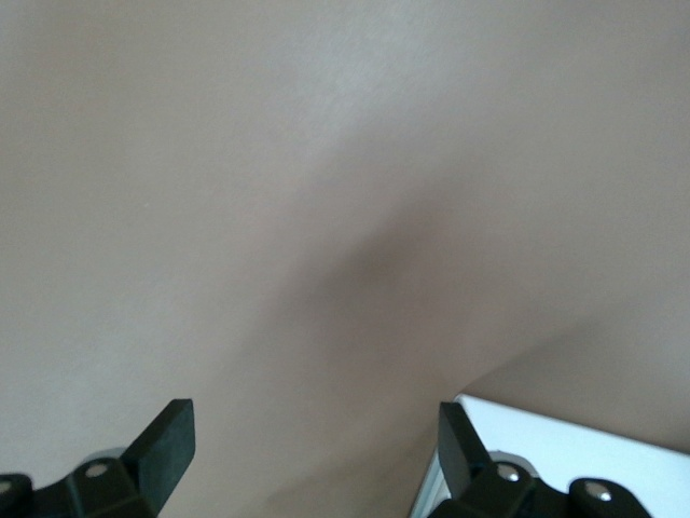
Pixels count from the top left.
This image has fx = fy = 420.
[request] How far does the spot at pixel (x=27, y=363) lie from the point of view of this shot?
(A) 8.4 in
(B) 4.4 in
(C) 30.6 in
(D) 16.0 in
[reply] (D) 16.0 in
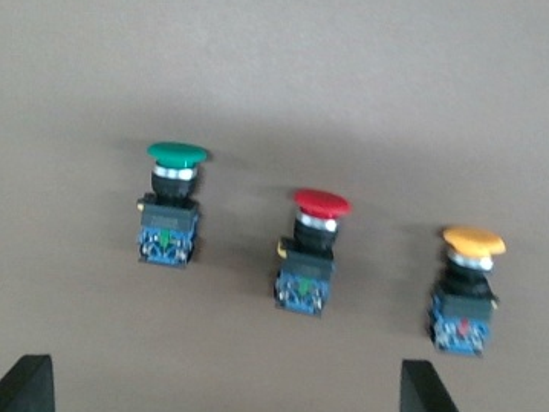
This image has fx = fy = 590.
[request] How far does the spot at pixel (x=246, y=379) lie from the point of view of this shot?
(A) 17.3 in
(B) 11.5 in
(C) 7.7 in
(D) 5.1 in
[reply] (A) 17.3 in
